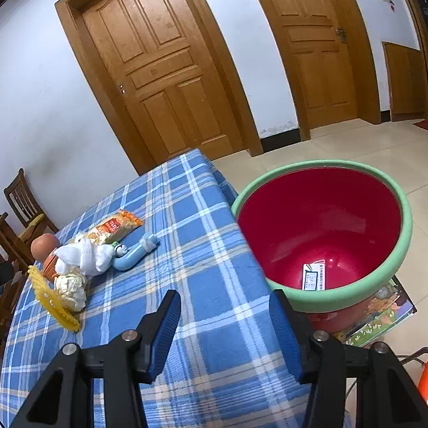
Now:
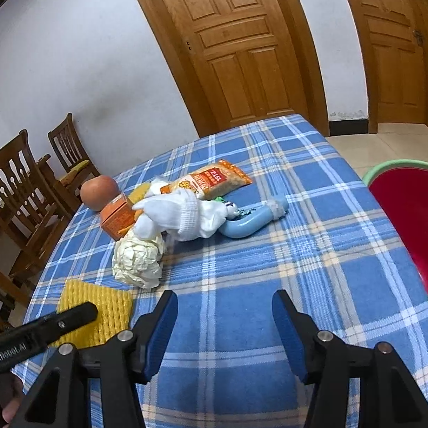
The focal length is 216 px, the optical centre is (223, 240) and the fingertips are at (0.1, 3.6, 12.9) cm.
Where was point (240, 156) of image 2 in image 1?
[141, 201]
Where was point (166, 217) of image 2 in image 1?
[71, 257]
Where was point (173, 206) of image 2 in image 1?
[75, 250]
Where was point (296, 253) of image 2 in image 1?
[158, 275]
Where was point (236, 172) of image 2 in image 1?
[130, 218]
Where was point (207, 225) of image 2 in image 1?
[99, 262]
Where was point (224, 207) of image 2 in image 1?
[111, 248]
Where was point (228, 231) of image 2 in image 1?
[116, 266]
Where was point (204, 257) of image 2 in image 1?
[106, 287]
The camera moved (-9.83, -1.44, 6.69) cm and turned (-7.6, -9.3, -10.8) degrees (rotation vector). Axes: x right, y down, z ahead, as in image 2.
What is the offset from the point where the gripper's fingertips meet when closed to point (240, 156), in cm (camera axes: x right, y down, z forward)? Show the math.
Match in image 1: (141, 201)
Lens distortion: too large to triangulate
Estimated depth ≈ 31.5 cm
Right of the camera ≈ 2.6 cm
Down from the camera ≈ -13.0 cm
Offset = (right, down, depth) - fingertips = (2.6, -13.0, 31.5) - (0.1, 3.6, 12.9) = (2.5, -16.6, 18.6) cm
Between the fingers? no
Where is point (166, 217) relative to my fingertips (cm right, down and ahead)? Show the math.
Match in image 1: (71, 257)
Lens distortion: too large to triangulate
Estimated depth ≈ 17.6 cm
Right of the camera ≈ -4.8 cm
Down from the camera ≈ -1.9 cm
Offset = (right, down, depth) - fingertips = (-4.8, -1.9, 17.6) - (0.1, 3.6, 12.9) = (-4.9, -5.5, 4.7) cm
Between the fingers? no
